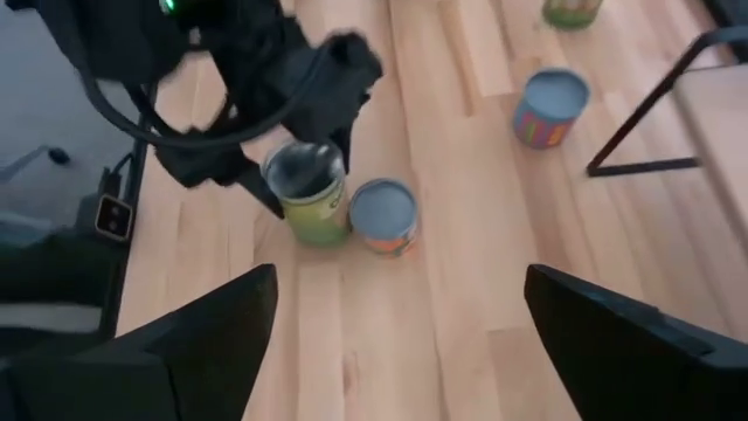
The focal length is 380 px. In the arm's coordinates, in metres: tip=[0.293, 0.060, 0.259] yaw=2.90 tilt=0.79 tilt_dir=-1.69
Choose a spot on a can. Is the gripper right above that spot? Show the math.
Can: at (382, 202)
Where the gripper would land: (419, 352)
Error right in the image ≈ -0.028 m
Error up in the image ≈ 0.130 m
Image right, in the arm's axes = (cos(yaw), sin(yaw)) = (cos(2.90), sin(2.90)) = (-0.971, 0.239)
Image up, in the arm's axes = (-sin(yaw), cos(yaw)) = (-0.239, -0.971)
Move = error right × image right + error up × image up = -0.028 × (-0.971, 0.239) + 0.130 × (-0.239, -0.971) = (-0.004, -0.133) m
Target = tip + move = (0.293, 0.060) + (-0.004, -0.133) = (0.289, -0.073) m
Length of the move = √((-0.004)² + (-0.133)²) = 0.133 m
Lined up (within 0.02 m)? 0.133 ≥ 0.02, so no
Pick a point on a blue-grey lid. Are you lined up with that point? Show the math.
Blue-grey lid: at (556, 89)
Where the gripper would land: (419, 352)
Error right in the image ≈ 0.155 m
Error up in the image ≈ 0.250 m
Image right, in the arm's axes = (cos(yaw), sin(yaw)) = (cos(2.90), sin(2.90)) = (-0.971, 0.239)
Image up, in the arm's axes = (-sin(yaw), cos(yaw)) = (-0.239, -0.971)
Move = error right × image right + error up × image up = 0.155 × (-0.971, 0.239) + 0.250 × (-0.239, -0.971) = (-0.210, -0.206) m
Target = tip + move = (0.293, 0.060) + (-0.210, -0.206) = (0.083, -0.146) m
Length of the move = √((-0.210)² + (-0.206)²) = 0.294 m
Lined up (within 0.02 m)? 0.294 ≥ 0.02, so no
